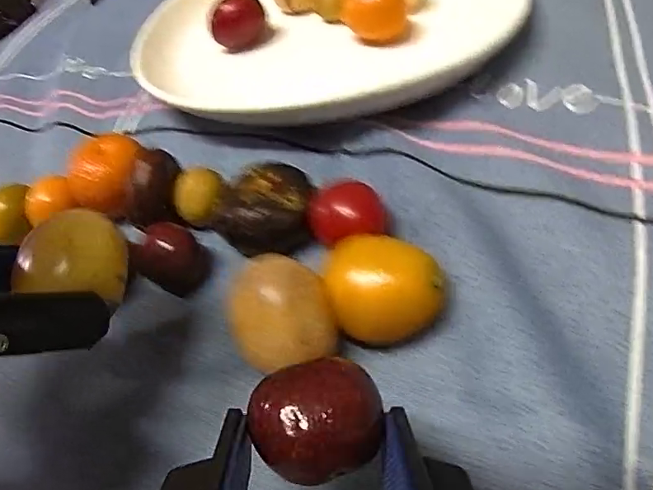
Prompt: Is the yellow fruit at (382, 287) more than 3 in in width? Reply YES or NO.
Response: NO

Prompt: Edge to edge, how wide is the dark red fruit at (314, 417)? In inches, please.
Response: 1.2 in

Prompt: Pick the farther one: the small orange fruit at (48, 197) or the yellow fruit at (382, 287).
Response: the small orange fruit

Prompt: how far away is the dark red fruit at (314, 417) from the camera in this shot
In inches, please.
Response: 4.2 in

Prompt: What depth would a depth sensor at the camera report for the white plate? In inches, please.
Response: 10.8 in

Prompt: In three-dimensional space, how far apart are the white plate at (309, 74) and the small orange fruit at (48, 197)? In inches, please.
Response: 6.4 in

